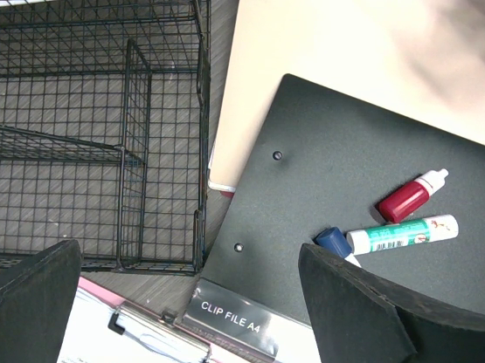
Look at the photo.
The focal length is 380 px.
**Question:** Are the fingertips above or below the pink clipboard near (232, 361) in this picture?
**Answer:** above

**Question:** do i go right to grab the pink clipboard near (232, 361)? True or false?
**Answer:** true

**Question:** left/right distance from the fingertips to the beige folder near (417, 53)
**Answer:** 198 mm right

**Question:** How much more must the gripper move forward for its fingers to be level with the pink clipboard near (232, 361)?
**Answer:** approx. 24 mm

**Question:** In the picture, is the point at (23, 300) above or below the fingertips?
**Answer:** below

